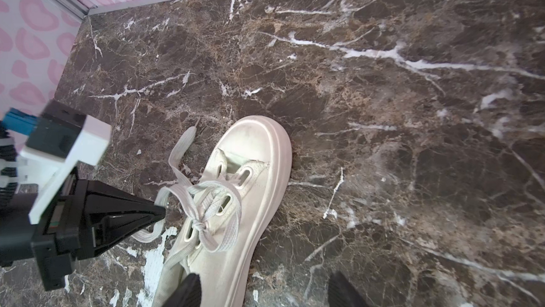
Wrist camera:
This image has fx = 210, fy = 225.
sideways move needed to align with the shoe?
(A) 31 mm to the left
(B) 31 mm to the right
(A) 31 mm to the left
The shoe: how far in front of the fingers, along the direction the hand points?
(A) 311 mm
(B) 525 mm
(C) 184 mm
(D) 109 mm
(D) 109 mm
